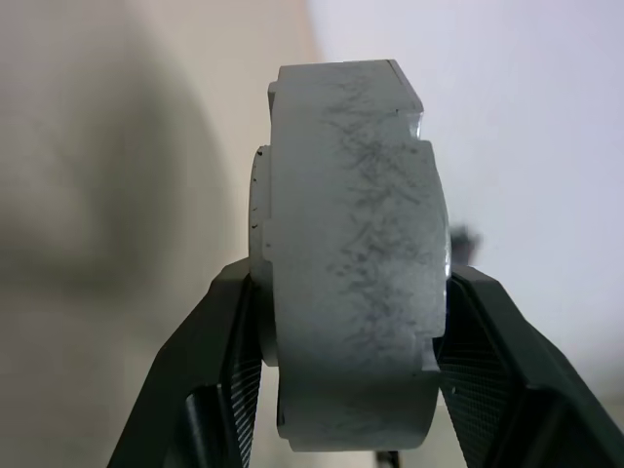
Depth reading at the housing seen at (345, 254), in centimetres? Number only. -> 6.6
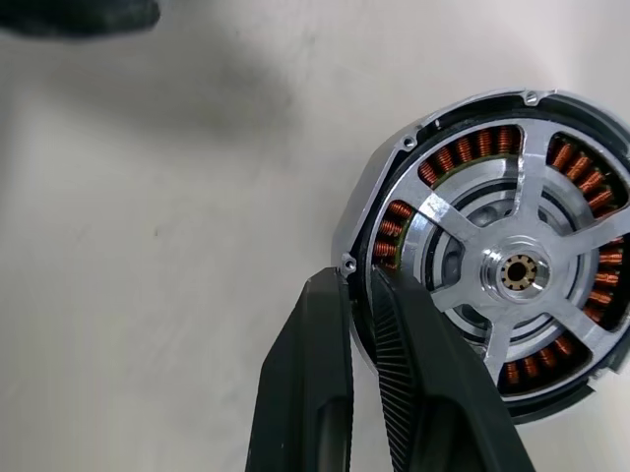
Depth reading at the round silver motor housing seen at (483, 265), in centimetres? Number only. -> 9.2
